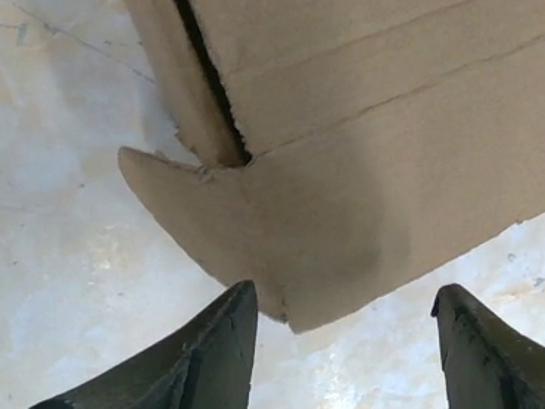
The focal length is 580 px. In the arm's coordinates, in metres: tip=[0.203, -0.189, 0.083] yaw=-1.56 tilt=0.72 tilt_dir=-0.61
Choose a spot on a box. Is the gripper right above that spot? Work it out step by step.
Box: at (404, 61)
Spot straight below the gripper: (344, 289)
Offset right in the picture ~ 0.016 m
Offset up in the picture ~ 0.059 m
Picture right, in the arm's axes = (cos(yaw), sin(yaw)) = (cos(-1.56), sin(-1.56)) = (0.011, -1.000)
Picture up, in the arm's axes = (-sin(yaw), cos(yaw)) = (1.000, 0.011)
Move = offset right * picture right + offset up * picture up = 0.016 * (0.011, -1.000) + 0.059 * (1.000, 0.011) = (0.059, -0.015) m
Target = tip + move = (0.203, -0.189) + (0.059, -0.015) = (0.262, -0.204) m
Length of the move = sqrt(0.059**2 + (-0.015)**2) = 0.061 m
Lined up (within 0.02 m)? 0.061 >= 0.02, so no
